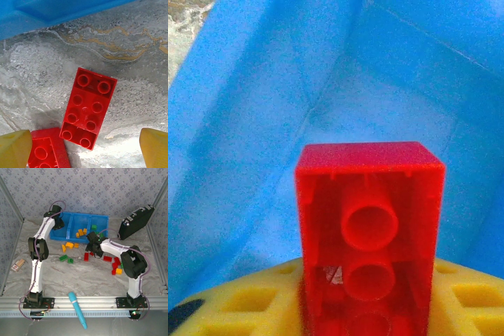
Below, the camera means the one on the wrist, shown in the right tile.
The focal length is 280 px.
Question: To point the jaws dead-on at the red brick at [369, 232], how much should they move horizontally and vertically in the tool frame? Use inches.
Answer: right 0.0, up 1.1

Question: How far away from the viewer does the red brick at [369, 232] sit? Use inches. Leave out the unit.
Answer: 2.6

